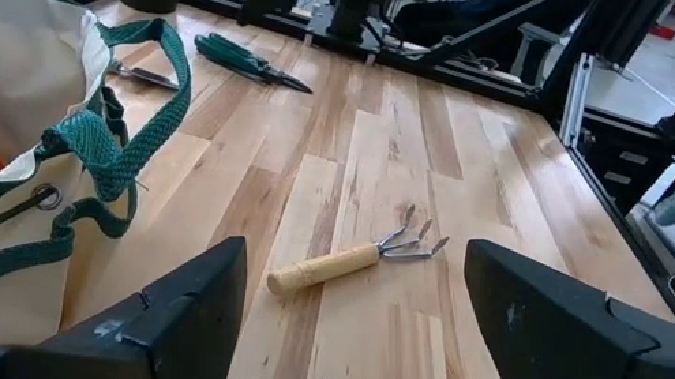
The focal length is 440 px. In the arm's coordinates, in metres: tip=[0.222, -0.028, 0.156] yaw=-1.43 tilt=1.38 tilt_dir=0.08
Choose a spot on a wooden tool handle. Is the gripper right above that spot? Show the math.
Wooden tool handle: pixel (311, 271)
Going straight down, the gripper lands: below the image
Gap right in the image ~ 0.024 m
Gap up in the image ~ 0.148 m
Image right, in the arm's axes = (cos(yaw), sin(yaw)) = (cos(-1.43), sin(-1.43)) = (0.140, -0.990)
Image up, in the arm's axes = (-sin(yaw), cos(yaw)) = (0.990, 0.140)
Move = gap right * image right + gap up * image up = 0.024 * (0.140, -0.990) + 0.148 * (0.990, 0.140) = (0.150, -0.003) m
Goal = tip + move = (0.222, -0.028) + (0.150, -0.003) = (0.372, -0.031) m
Length of the move = sqrt(0.150**2 + (-0.003)**2) = 0.150 m
Lined up (within 0.02 m)? 0.150 >= 0.02, so no
